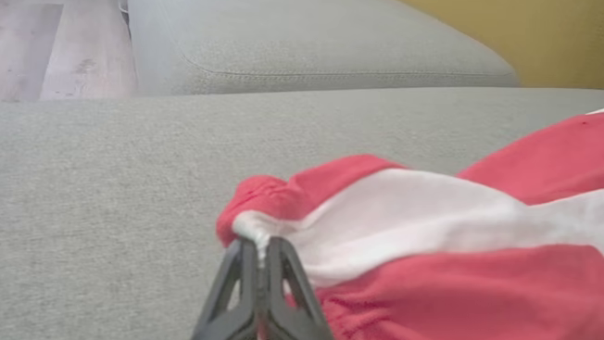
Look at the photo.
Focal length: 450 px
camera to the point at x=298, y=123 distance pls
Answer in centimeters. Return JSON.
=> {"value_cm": 35}
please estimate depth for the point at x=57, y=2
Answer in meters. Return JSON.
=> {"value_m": 2.08}
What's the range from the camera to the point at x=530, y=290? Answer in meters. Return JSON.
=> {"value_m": 0.11}
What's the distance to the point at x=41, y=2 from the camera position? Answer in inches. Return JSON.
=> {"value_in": 80}
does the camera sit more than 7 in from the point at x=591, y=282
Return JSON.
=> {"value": false}
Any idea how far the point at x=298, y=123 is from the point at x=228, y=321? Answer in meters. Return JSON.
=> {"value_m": 0.28}
